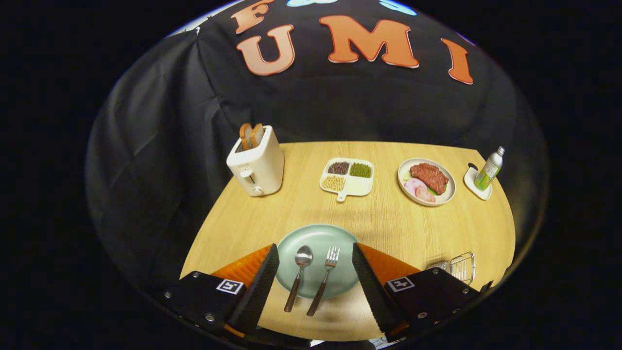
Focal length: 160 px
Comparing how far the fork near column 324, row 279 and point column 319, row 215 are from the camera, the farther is point column 319, row 215.
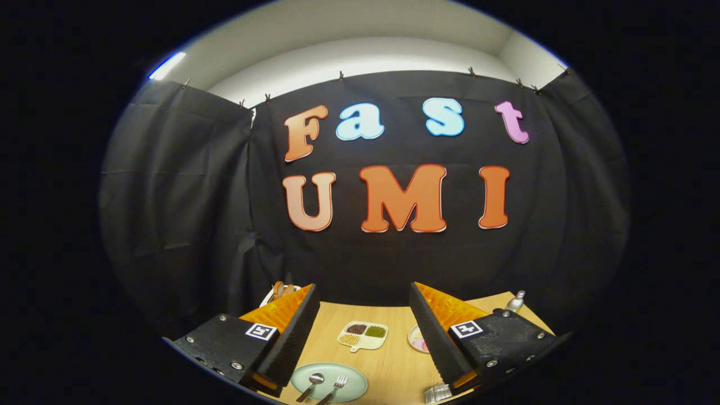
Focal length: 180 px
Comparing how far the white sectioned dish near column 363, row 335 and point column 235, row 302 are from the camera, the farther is point column 235, row 302.
